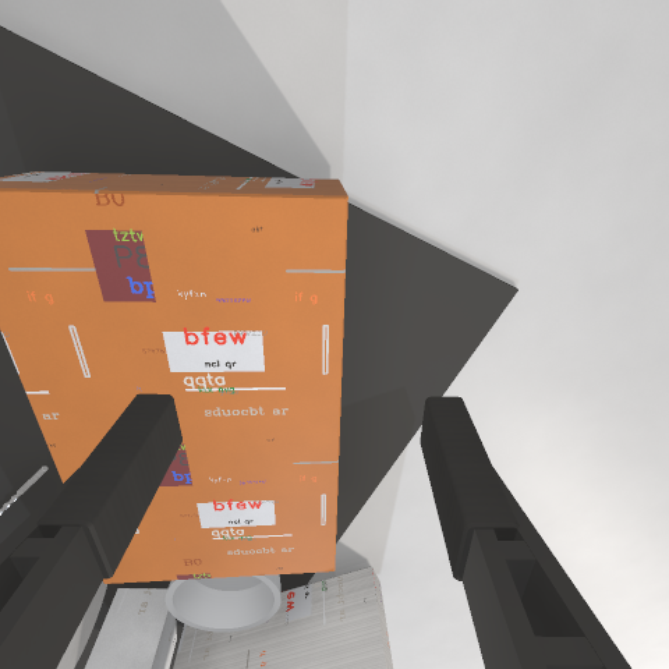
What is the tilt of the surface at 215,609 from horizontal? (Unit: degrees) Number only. 79
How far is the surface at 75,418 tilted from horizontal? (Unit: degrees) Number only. 0
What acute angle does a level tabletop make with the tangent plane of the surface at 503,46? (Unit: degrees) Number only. 0
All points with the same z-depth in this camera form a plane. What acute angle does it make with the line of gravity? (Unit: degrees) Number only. 62
